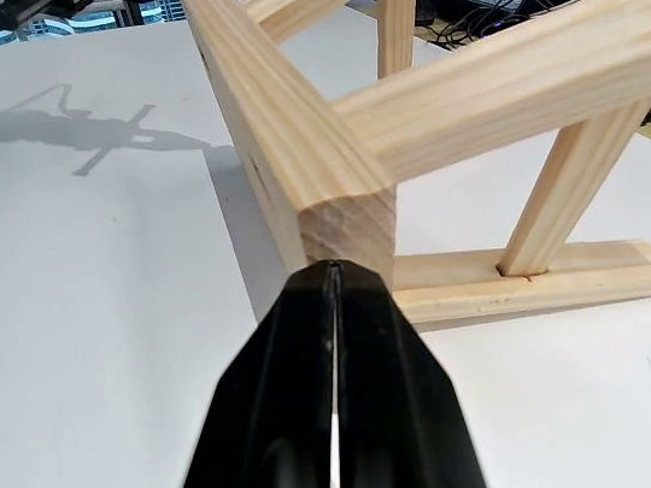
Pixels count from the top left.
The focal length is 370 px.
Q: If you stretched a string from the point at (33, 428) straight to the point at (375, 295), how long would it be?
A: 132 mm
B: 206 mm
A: B
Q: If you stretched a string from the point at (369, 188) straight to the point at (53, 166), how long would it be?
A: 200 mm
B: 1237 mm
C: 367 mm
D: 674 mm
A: C
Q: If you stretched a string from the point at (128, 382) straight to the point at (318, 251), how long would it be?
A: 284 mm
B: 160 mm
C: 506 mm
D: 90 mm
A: B
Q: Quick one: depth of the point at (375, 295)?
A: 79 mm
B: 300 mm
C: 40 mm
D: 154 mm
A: A
